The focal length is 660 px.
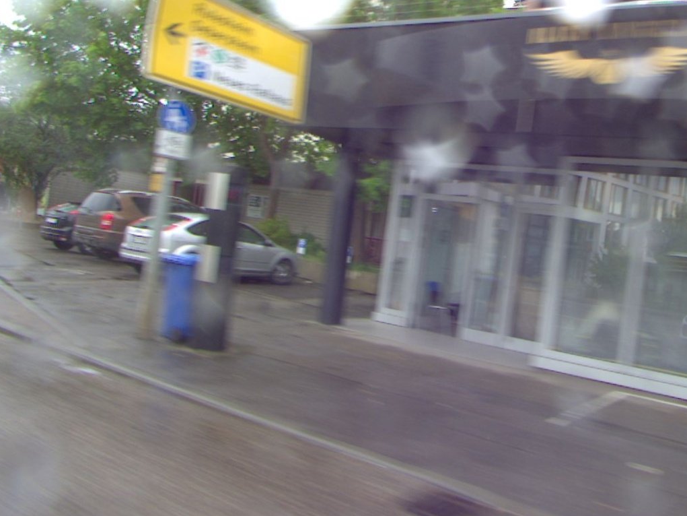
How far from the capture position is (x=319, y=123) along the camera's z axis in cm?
964

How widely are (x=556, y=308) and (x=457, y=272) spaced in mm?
5297

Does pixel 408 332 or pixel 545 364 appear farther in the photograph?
pixel 408 332

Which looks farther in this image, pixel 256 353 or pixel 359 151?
pixel 359 151

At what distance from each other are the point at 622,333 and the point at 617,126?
9.24ft

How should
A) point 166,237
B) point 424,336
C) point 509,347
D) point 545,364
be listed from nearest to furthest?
point 545,364 < point 509,347 < point 424,336 < point 166,237

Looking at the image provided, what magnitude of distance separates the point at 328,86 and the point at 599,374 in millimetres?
5322

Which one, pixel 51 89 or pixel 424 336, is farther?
pixel 51 89

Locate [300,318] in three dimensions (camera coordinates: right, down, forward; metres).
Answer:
(-0.72, 1.03, 12.07)

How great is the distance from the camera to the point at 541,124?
767 cm

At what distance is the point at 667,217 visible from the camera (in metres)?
8.04

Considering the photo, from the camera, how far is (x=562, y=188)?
8.89 meters

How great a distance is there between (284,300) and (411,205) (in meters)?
3.62

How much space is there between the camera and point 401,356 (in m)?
9.04

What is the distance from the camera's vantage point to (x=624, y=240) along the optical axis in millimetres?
8374

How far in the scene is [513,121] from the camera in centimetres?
791

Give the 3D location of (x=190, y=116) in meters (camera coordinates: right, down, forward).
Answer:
(-1.85, -1.70, 8.77)

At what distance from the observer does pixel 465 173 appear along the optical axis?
1115 cm

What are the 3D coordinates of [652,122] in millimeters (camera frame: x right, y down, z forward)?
(3380, -1434, 6845)

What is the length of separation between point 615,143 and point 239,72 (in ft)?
16.5

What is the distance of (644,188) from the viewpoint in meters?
8.06

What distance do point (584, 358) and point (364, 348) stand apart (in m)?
3.06

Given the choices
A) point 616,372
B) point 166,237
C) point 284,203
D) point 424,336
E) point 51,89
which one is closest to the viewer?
point 616,372
